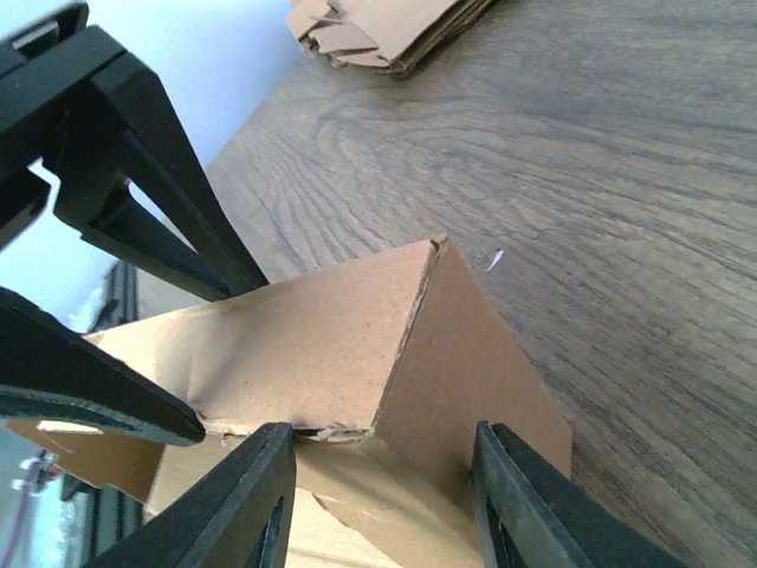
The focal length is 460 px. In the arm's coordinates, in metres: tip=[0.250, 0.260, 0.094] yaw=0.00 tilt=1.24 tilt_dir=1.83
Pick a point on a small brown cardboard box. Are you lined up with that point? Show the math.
Small brown cardboard box: at (382, 352)
Spot straight below the gripper: (383, 450)
Gap right in the image ≈ 0.010 m
Gap up in the image ≈ 0.013 m
Image right, in the arm's axes = (cos(yaw), sin(yaw)) = (cos(0.00), sin(0.00)) = (1.000, 0.000)
Image up, in the arm's axes = (-sin(yaw), cos(yaw)) = (0.000, 1.000)
Move = gap right × image right + gap up × image up = 0.010 × (1.000, 0.000) + 0.013 × (0.000, 1.000) = (0.010, 0.013) m
Goal = tip + move = (0.250, 0.260) + (0.010, 0.013) = (0.260, 0.273) m
Distance to move = √(0.010² + 0.013²) = 0.016 m
Lined up (within 0.02 m)? 0.016 < 0.02, so yes
